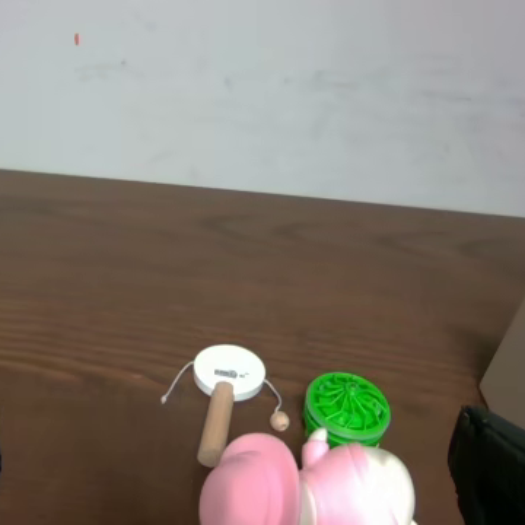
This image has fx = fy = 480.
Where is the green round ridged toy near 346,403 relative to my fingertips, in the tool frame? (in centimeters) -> Right by 7.9cm, down by 13.3cm and forward by 15.3cm.
